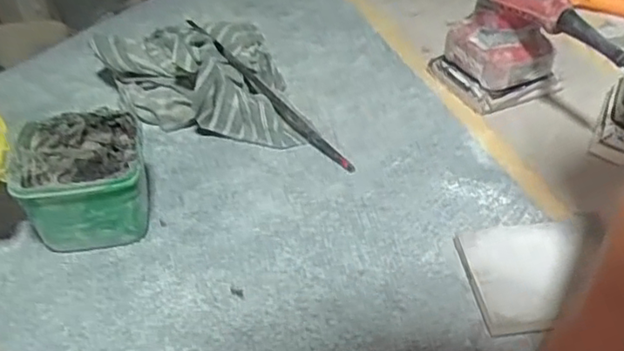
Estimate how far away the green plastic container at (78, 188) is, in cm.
52.3
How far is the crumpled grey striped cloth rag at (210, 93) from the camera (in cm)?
65.6
